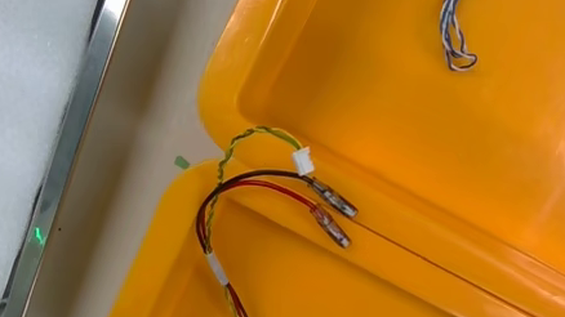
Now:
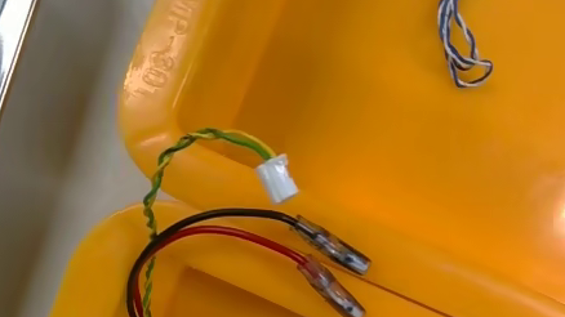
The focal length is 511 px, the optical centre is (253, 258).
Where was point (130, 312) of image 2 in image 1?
[197, 230]
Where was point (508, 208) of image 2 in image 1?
[476, 167]
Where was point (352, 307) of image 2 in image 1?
[343, 238]
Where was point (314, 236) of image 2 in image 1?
[322, 192]
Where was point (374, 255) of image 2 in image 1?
[361, 206]
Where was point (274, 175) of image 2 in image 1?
[301, 159]
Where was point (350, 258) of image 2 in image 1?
[344, 207]
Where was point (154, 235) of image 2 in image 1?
[220, 183]
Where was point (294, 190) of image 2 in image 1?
[312, 168]
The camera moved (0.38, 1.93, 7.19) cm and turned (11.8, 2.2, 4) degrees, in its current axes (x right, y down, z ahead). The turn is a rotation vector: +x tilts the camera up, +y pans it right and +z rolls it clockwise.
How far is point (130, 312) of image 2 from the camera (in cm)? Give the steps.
In image 1: (197, 230)
Lens distortion: small
Corrected for the turn = (197, 230) rotated by (-11.8, -2.2, -4) degrees = (178, 341)
Shift in x = 178 − 130 = 48 px
Pixels from centre = 178 − 253 = -75 px
Depth = (focal length × move right − pixels from centre × move ahead) / shift = (511 × 0.38 − (-75) × 7.19) / 48 = (194.18 − (-539.25)) / 48 = 733.43 / 48 = 15.3 cm
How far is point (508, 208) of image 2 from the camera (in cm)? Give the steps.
In image 1: (476, 167)
Lens distortion: small
Corrected for the turn = (476, 167) rotated by (-11.8, -2.2, -4) degrees = (446, 260)
Shift in x = 446 − 508 = -62 px
Pixels from centre = 446 − 253 = 193 px
Depth = (focal length × move right − pixels from centre × move ahead) / shift = (511 × 0.38 − 193 × 7.19) / (-62) = (194.18 − 1387.67) / (-62) = -1193.49 / (-62) = 19.2 cm
